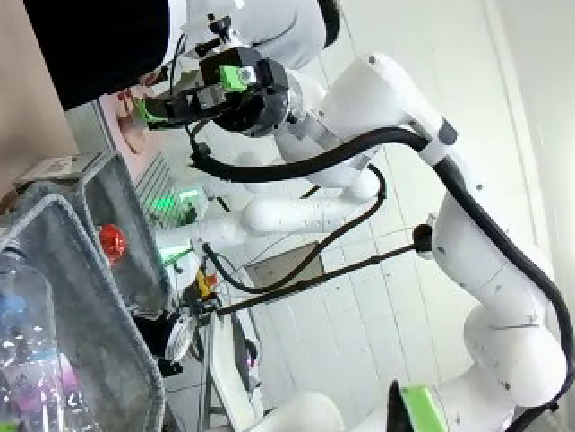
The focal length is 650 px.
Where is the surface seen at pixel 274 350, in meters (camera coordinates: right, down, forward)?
(-0.061, 0.766, 3.675)

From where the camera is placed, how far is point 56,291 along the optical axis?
21.79 inches

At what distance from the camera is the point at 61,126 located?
915 millimetres

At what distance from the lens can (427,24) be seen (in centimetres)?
327.1

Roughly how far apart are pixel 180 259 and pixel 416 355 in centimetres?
221.4

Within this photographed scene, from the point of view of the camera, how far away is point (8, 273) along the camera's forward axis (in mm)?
532

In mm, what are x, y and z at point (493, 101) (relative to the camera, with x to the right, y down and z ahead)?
(1127, -618, 3384)

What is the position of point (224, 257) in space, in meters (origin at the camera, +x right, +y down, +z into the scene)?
(-0.212, 0.140, 2.210)

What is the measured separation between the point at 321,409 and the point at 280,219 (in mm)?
1048

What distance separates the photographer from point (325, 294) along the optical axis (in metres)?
3.61

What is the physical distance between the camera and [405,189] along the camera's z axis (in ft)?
10.86

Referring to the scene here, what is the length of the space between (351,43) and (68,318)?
2941 millimetres

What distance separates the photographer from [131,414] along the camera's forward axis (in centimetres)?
56.0

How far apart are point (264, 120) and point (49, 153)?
307 mm

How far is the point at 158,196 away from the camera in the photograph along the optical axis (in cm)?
237.1

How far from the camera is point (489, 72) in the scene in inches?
131.56

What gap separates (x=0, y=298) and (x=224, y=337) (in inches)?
74.81
